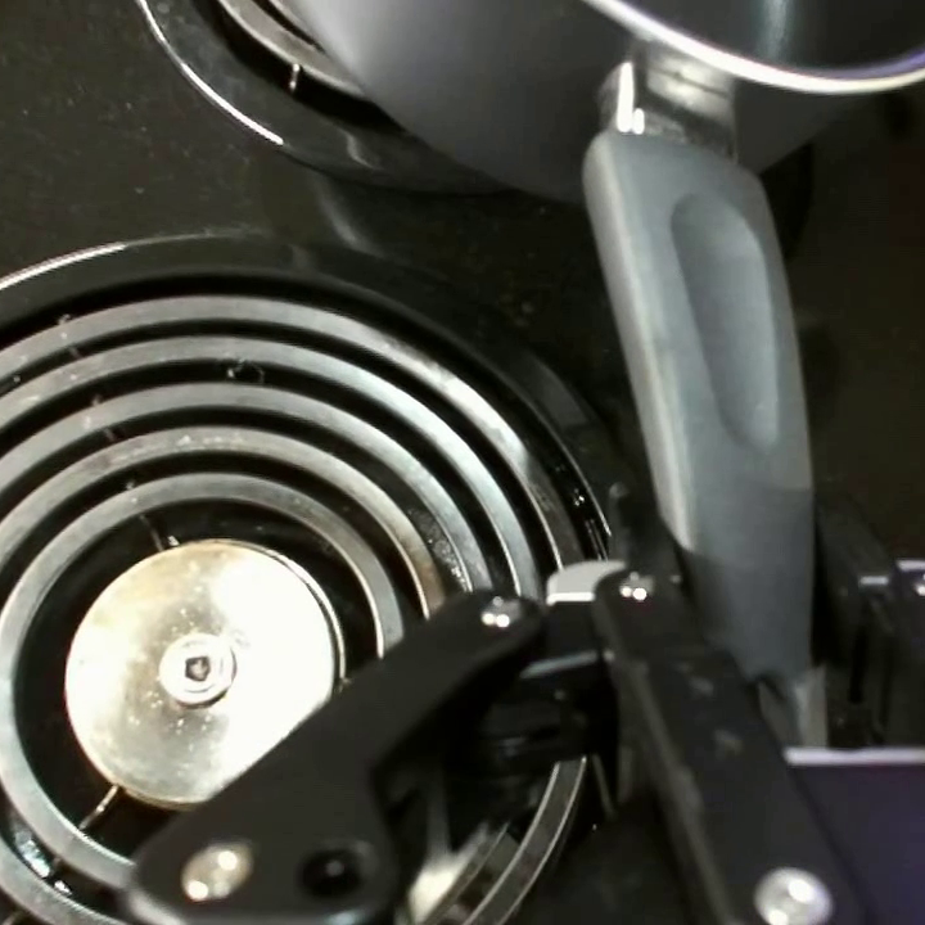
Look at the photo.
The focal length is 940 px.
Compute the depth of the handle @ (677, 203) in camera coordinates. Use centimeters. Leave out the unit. 16.8
